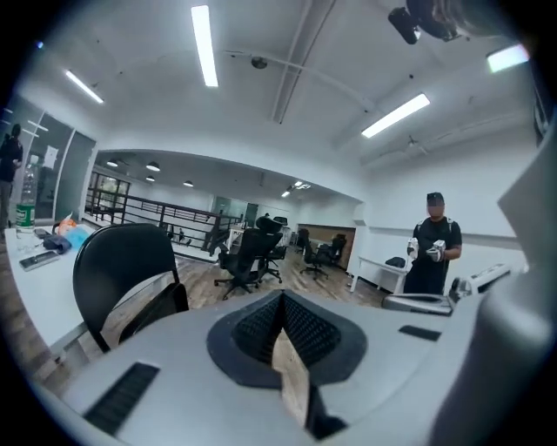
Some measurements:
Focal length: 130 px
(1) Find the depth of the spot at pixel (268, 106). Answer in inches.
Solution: 93
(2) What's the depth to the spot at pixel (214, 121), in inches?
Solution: 98
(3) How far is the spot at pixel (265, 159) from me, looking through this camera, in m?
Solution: 2.79
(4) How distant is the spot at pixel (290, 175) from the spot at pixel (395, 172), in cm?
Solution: 272
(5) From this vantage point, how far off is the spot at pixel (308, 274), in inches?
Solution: 122
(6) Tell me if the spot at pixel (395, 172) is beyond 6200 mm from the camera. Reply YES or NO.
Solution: NO
